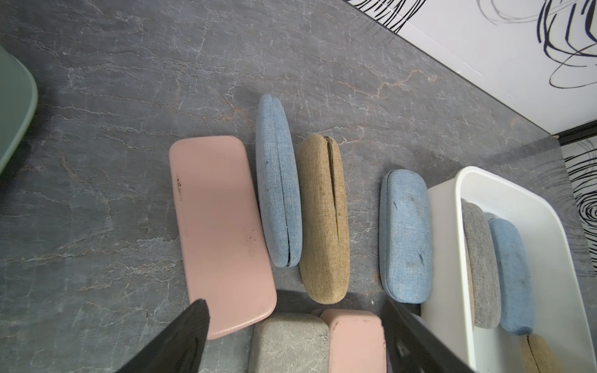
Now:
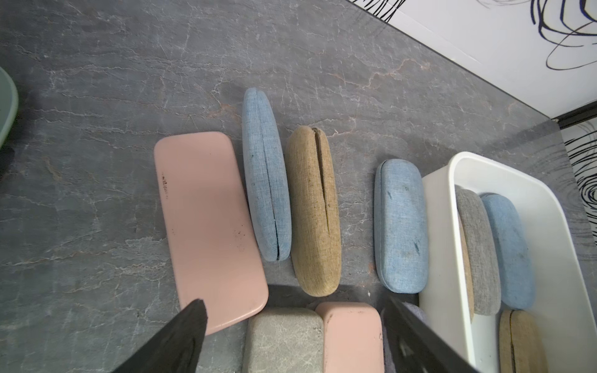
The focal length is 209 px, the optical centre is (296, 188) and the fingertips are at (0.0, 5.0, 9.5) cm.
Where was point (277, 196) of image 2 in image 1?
[290, 203]
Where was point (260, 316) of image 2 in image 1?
[268, 321]
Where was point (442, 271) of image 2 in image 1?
[445, 282]
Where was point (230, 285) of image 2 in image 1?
[240, 289]
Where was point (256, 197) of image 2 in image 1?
[270, 204]
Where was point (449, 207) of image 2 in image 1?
[455, 220]
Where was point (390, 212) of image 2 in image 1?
[395, 222]
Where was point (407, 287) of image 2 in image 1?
[411, 297]
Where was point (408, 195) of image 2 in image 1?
[413, 206]
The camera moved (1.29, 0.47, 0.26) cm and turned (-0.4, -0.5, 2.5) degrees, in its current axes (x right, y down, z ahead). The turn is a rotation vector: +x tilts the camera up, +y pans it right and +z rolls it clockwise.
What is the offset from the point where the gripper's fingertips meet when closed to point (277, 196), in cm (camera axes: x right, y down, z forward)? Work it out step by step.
Same point in image 1: (290, 203)
Lens distortion: small
Corrected for the turn = (290, 203) rotated by (0.4, 0.5, -2.5) degrees = (292, 202)
Disparity in x = 292 - 277 = 15 px
Pixels from centre = 292 - 296 = -4 px
Depth = (focal length × move right - pixels from centre × move ahead) / disparity = (209 × 1.29 - (-4) × 0.26) / 15 = (269.61 - (-1.04)) / 15 = 270.65 / 15 = 18.0 cm
Right of the camera = (x - centre x) × depth / focal length = (277 - 296) × 18.0 / 209 = -1.6 cm
Down from the camera = (y - centre y) × depth / focal length = (196 - 188) × 18.0 / 209 = 0.7 cm
From the fingertips = (right, down, depth) - fingertips = (-1.6, 0.7, 18.0) - (0.0, 5.0, 9.5) = (-1.6, -4.3, 8.5) cm
Would closing now pinch that exact spot? no
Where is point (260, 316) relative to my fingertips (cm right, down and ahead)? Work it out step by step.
Same point in image 1: (268, 321)
Lens distortion: small
Corrected for the turn = (268, 321) rotated by (0.4, 0.5, -2.5) degrees = (276, 320)
Disparity in x = 276 - 260 = 16 px
Pixels from centre = 276 - 296 = -20 px
Depth = (focal length × move right - pixels from centre × move ahead) / disparity = (209 × 1.29 - (-20) × 0.26) / 16 = (269.61 - (-5.2)) / 16 = 274.81 / 16 = 17.2 cm
Right of the camera ≈ -2.9 cm
Down from the camera ≈ 9.9 cm
From the fingertips = (right, down, depth) - fingertips = (-2.9, 9.9, 17.2) - (0.0, 5.0, 9.5) = (-2.9, 4.9, 7.7) cm
Would closing now pinch that exact spot? no
